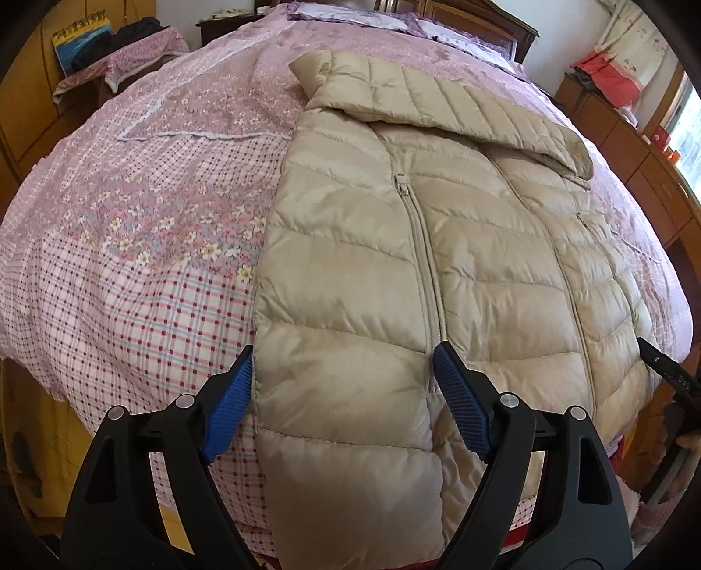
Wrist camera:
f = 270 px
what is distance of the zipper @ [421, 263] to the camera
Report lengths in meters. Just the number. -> 0.138
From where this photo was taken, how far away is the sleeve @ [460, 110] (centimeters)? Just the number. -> 23.4
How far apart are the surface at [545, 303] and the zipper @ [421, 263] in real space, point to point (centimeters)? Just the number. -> 9.1
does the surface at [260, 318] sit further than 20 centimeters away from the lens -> No
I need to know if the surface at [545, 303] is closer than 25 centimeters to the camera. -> Yes
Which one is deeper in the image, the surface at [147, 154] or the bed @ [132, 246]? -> surface at [147, 154]
